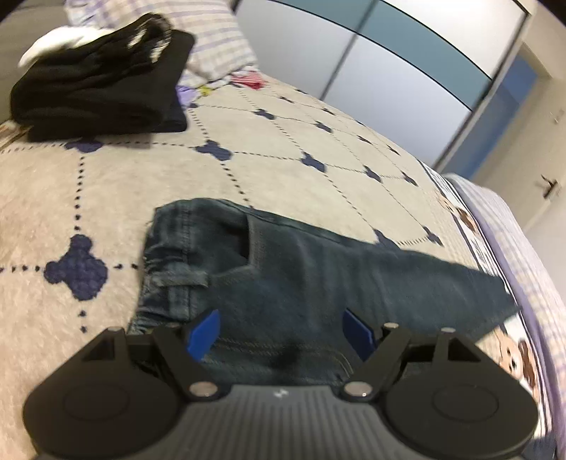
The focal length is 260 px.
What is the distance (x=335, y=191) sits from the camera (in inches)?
18.02

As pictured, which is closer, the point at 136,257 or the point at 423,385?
the point at 423,385

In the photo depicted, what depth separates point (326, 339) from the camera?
0.207 meters

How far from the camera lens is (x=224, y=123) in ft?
1.583

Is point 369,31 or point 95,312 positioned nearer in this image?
point 95,312

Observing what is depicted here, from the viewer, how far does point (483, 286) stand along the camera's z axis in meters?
0.455

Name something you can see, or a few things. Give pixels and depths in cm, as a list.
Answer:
- beige quilted bed cover (283, 142): 52.3 cm

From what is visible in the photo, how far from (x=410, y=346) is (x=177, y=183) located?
0.986 feet

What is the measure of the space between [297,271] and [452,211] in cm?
78.3

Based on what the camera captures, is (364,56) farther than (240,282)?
Yes

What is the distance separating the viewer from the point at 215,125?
0.463 meters

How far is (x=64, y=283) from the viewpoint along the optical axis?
0.525ft

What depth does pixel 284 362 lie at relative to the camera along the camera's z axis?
17.8cm

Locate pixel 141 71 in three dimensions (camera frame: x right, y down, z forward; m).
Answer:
(-0.187, -0.240, 0.259)

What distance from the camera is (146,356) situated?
85mm

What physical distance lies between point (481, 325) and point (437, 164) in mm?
1538

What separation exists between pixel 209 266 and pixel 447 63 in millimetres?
1785

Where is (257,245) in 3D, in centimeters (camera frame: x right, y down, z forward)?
(-2.1, -0.4, 24.3)
